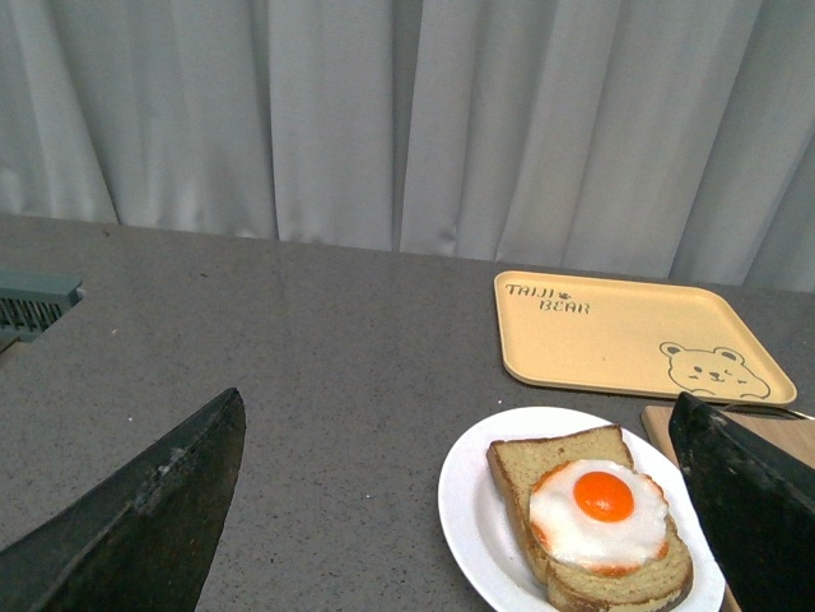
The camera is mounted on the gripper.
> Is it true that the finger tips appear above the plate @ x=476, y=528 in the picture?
Yes.
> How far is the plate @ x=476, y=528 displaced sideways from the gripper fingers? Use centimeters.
Right 4.0 cm.
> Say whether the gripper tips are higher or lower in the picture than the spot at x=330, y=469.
Higher.
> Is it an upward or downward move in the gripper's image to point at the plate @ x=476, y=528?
Down.
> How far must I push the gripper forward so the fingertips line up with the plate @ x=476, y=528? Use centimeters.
15.8 cm.
